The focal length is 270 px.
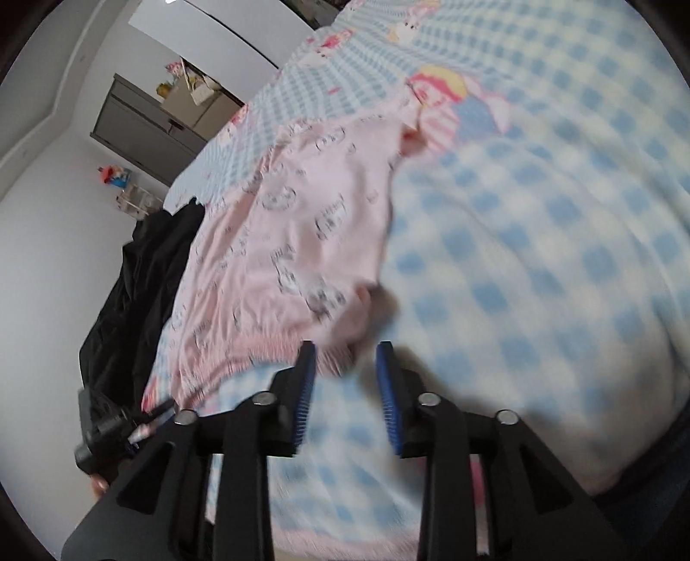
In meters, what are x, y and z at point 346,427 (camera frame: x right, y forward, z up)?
(0.001, 0.114, -0.067)

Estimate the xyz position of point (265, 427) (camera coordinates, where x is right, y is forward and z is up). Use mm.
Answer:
(-23, 68, -42)

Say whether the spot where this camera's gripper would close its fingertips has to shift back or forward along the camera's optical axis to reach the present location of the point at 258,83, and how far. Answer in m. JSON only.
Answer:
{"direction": "forward", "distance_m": 1.431}

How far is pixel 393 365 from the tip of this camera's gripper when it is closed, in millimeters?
38

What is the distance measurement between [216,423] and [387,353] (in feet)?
0.23

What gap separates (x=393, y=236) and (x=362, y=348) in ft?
0.20

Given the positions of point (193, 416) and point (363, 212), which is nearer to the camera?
point (193, 416)

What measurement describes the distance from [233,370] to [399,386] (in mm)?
138

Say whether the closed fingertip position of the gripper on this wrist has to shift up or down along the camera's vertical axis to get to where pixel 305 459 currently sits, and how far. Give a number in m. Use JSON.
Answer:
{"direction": "down", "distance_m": 0.055}

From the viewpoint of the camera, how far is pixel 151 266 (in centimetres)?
51.3

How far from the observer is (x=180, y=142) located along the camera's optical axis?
2214mm

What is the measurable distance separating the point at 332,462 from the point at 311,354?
0.191 ft

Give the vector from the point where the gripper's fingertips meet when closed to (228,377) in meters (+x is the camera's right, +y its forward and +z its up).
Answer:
(-0.087, 0.049, -0.033)

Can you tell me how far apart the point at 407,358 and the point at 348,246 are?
7.4 cm

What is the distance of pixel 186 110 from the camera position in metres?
1.67

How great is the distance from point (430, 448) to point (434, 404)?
15mm

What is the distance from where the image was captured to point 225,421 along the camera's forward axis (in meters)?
0.07

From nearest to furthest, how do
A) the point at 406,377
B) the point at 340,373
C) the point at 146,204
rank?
the point at 406,377
the point at 340,373
the point at 146,204

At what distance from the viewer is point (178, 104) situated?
159.8 centimetres

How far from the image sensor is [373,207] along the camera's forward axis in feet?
0.51

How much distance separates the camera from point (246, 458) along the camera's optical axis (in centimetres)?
5.1

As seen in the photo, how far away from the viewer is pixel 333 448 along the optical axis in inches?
4.43

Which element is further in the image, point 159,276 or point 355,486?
point 159,276

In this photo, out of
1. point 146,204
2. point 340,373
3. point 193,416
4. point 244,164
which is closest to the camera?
point 193,416

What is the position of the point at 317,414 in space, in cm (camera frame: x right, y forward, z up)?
(-1.4, 12.6, -6.7)

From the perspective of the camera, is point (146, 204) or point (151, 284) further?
point (146, 204)

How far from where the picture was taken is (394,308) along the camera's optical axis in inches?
4.88
